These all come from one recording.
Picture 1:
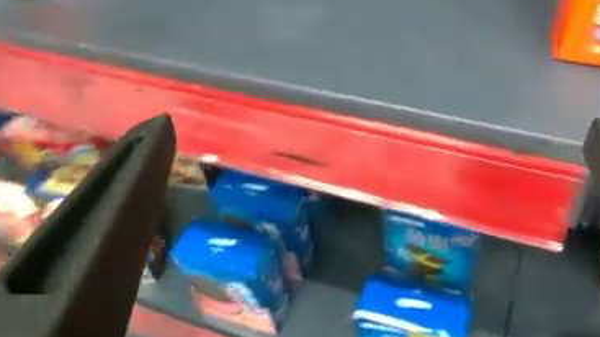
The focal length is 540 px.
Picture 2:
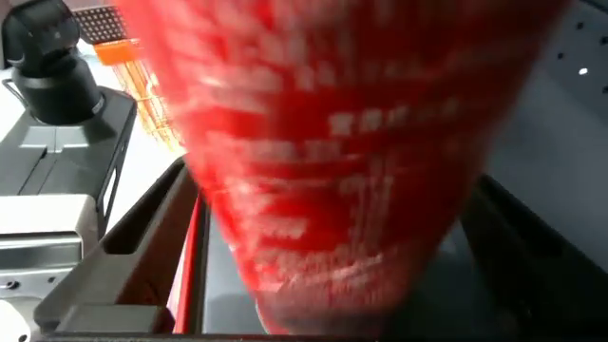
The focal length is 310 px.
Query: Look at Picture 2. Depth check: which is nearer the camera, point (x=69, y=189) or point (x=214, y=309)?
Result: Point (x=214, y=309) is in front.
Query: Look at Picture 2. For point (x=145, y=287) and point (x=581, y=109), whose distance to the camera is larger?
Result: The more distant is point (x=581, y=109).
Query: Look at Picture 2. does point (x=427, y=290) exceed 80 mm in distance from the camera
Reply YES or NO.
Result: YES
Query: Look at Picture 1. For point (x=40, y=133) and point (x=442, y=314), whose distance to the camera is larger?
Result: That's point (x=40, y=133).
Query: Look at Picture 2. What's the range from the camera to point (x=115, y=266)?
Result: About 72 mm from the camera.
